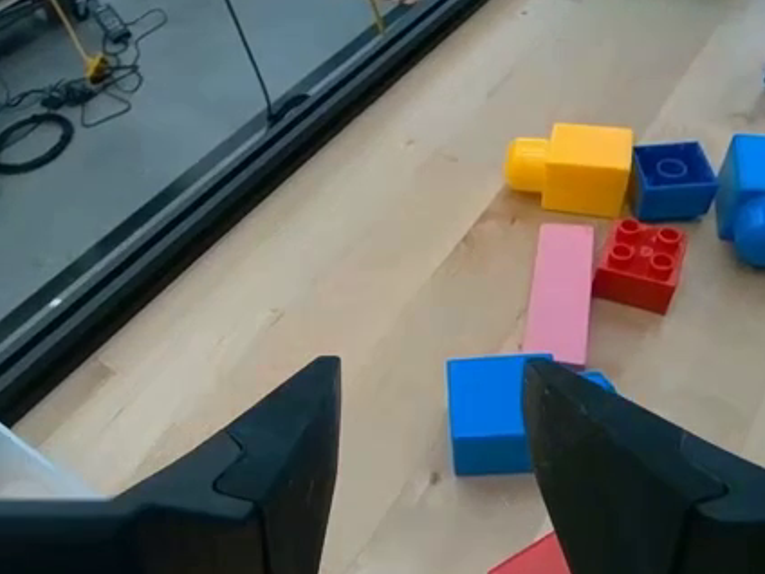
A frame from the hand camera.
<question>Which direction should the blue brick at (486, 378) be nudged, left or right, to bring it sideways toward the blue block at (673, 177) in the picture?
(A) left (B) right</question>
<answer>B</answer>
<question>If this photo were rotated 90 degrees clockwise, would the pink bar be above or below the blue block at (673, 177)?
(A) below (B) above</question>
<answer>B</answer>
<question>Setting something down next to the small red block at (643, 257) but not between the small red block at (643, 257) and the blue brick at (486, 378), which side of the small red block at (643, 257) should it go, right or left?
(A) right (B) left</question>
<answer>A</answer>
